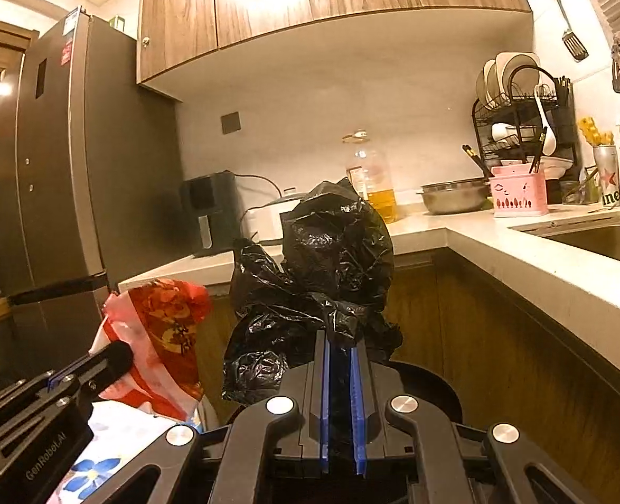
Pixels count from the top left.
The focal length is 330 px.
When you look at this photo, can you tell me which of the two, the crumpled black plastic bag at pixel (320, 266) or pixel (456, 304), is positioned farther away from the camera that took it? Answer in a sentence.

In terms of distance to the camera, between the crumpled black plastic bag at pixel (320, 266) and pixel (456, 304) the larger belongs to pixel (456, 304).

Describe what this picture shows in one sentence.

A robotic gripper holds a crumpled black plastic bag in a kitchen, with a countertop, wooden cabinets and a tall fridge behind it.

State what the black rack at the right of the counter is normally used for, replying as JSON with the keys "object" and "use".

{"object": "black rack", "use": "holding and drying dishes"}

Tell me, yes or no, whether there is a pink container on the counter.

Yes, there is.

Give the depth of pixel (202, 0) relative to the camera. Tell me briefly.

The photo places pixel (202, 0) at a depth of 949 mm.

How far is pixel (324, 87) from where the picture was taken? Answer in a sentence.

In this image, the depth of pixel (324, 87) is roughly 1281 mm.

